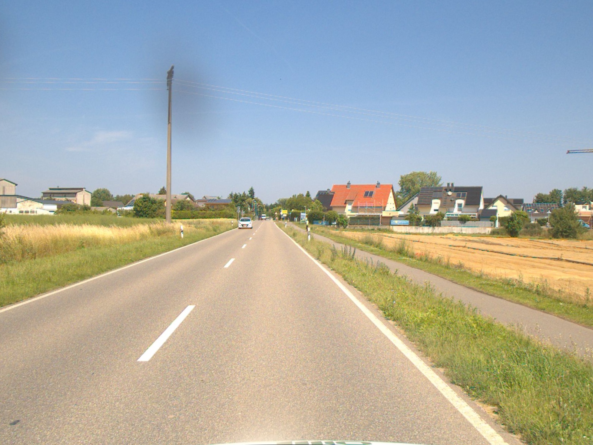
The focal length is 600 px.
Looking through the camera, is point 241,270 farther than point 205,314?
Yes

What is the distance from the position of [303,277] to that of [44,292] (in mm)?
6413

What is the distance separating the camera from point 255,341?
7.51 metres

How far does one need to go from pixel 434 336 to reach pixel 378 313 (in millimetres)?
2633

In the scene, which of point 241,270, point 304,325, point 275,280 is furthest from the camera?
point 241,270

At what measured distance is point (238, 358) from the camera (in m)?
6.46

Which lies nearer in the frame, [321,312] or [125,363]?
[125,363]

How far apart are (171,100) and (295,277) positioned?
105 feet

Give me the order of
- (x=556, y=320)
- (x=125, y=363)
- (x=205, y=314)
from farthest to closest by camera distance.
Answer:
(x=556, y=320)
(x=205, y=314)
(x=125, y=363)

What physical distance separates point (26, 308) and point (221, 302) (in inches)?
130

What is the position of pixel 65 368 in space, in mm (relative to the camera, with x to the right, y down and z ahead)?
(-2347, 1415, 6085)

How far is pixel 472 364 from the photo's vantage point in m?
6.07

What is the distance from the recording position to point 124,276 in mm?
15724

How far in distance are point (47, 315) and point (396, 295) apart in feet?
20.9

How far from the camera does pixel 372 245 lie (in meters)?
46.1

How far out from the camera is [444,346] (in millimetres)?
7081

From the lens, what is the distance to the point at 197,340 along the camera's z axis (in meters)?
7.45

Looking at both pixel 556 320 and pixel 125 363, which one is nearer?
pixel 125 363

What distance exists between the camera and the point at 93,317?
9193 mm

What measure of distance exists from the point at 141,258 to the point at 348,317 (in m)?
13.9

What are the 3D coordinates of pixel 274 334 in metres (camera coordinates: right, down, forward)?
(-0.29, 1.41, 7.92)

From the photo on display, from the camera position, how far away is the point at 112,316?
9267 mm

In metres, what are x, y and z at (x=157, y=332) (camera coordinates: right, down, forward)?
(-1.84, 1.38, 7.92)
